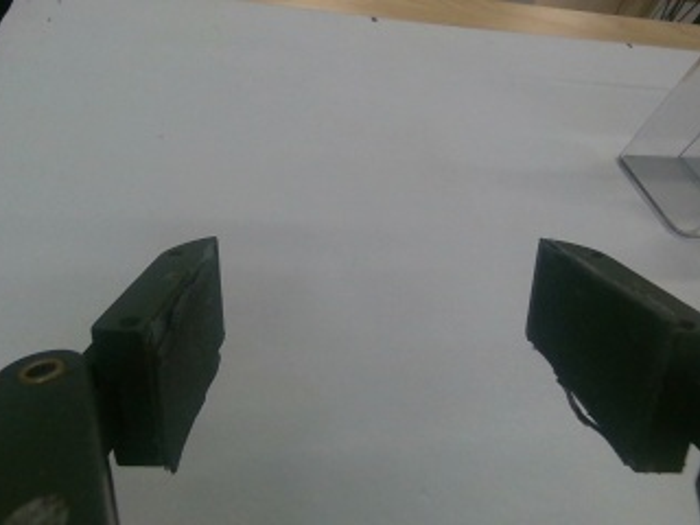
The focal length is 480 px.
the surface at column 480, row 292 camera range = 7.3 inches
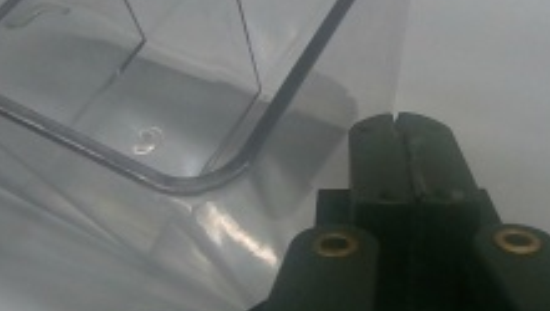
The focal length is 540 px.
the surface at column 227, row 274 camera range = 5.4 inches
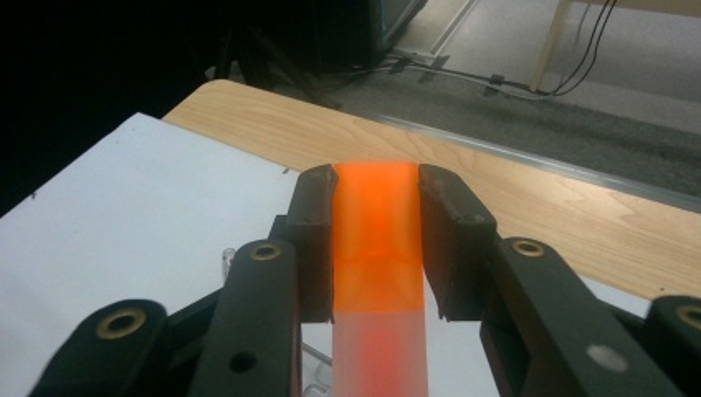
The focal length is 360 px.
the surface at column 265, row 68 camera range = 55.3 inches
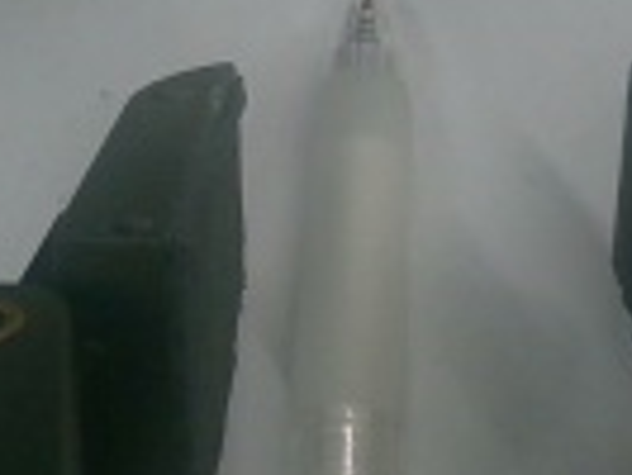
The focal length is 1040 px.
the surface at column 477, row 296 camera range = 4.5 inches
